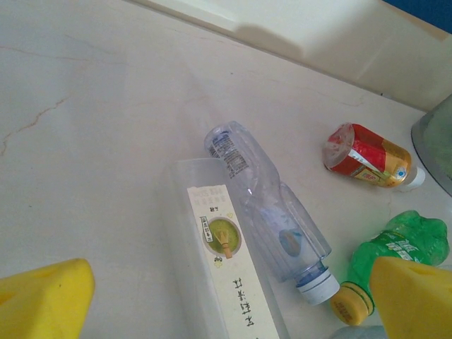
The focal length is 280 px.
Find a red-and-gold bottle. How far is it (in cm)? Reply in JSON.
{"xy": [367, 159], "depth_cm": 33.1}
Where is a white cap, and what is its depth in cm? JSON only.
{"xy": [318, 286], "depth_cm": 22.7}
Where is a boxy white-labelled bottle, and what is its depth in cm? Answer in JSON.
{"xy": [224, 265], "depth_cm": 18.9}
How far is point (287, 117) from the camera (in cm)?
39.8
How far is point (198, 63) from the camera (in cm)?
39.2
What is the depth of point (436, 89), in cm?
57.7
